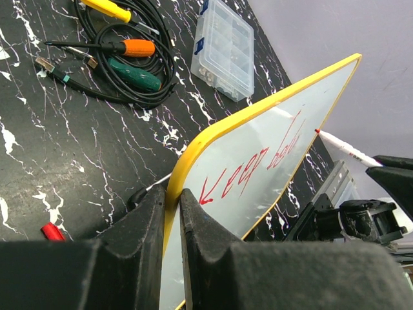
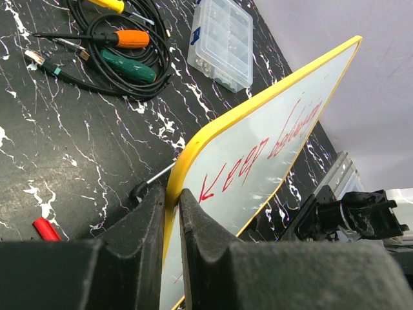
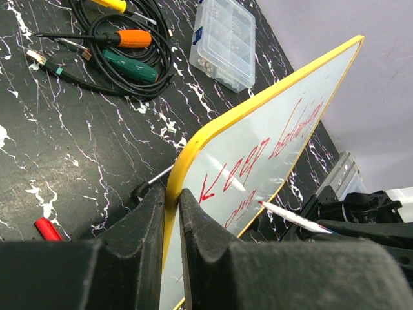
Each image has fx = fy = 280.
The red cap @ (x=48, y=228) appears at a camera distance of 273 mm.
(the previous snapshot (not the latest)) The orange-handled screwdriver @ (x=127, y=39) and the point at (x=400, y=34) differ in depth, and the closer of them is the orange-handled screwdriver @ (x=127, y=39).
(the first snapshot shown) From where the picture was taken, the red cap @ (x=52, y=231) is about 275 mm away.
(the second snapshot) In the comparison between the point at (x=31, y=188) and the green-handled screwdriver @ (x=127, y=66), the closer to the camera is the point at (x=31, y=188).
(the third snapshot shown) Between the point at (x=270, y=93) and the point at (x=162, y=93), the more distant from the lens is the point at (x=162, y=93).
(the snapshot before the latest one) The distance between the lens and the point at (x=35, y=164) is 291 mm.
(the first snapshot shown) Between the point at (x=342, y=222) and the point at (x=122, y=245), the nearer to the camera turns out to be the point at (x=122, y=245).
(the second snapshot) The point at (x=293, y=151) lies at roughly 395 mm from the camera.
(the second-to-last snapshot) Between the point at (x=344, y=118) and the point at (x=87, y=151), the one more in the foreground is the point at (x=87, y=151).
